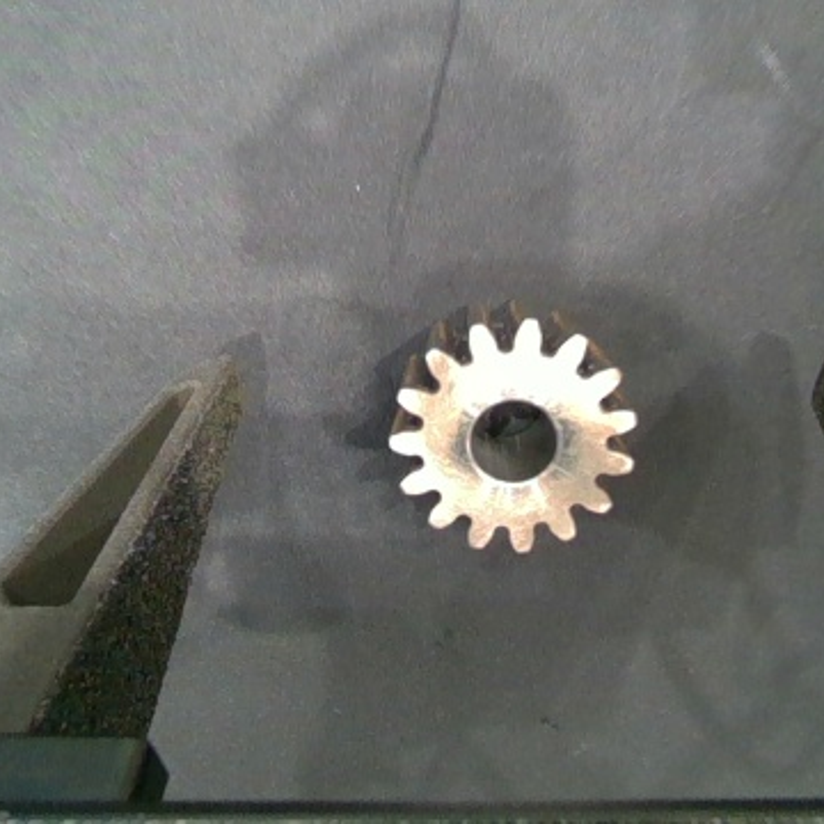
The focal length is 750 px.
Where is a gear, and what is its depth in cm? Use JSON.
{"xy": [511, 424], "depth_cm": 13.4}
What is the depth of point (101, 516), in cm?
9.0
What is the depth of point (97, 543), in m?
0.09
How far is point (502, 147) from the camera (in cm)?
13.4
